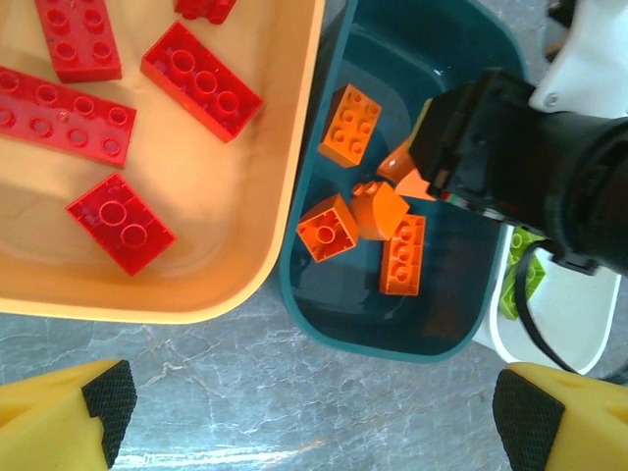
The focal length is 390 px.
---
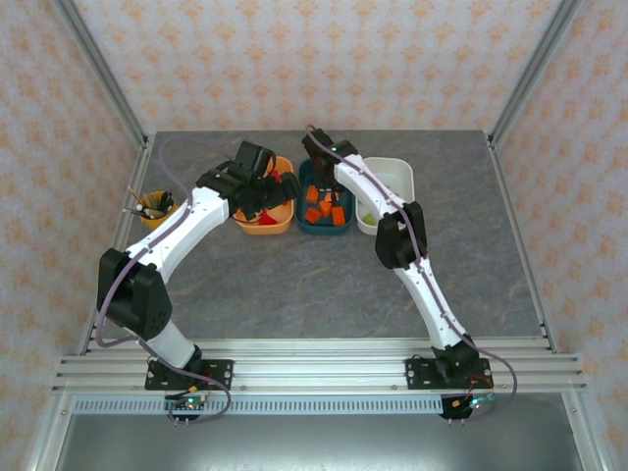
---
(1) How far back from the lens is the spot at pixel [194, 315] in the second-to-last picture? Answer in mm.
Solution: Approx. 183 mm
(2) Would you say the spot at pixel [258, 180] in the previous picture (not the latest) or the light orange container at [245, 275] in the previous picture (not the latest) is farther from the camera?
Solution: The spot at pixel [258, 180] in the previous picture (not the latest)
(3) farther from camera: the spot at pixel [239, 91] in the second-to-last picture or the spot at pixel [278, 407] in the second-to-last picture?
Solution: The spot at pixel [278, 407] in the second-to-last picture
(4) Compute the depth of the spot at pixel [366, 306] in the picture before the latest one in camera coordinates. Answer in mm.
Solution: Approx. 303 mm
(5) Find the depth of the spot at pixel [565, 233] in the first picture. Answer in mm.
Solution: Approx. 155 mm
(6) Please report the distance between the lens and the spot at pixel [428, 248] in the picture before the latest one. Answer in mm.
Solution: Approx. 323 mm
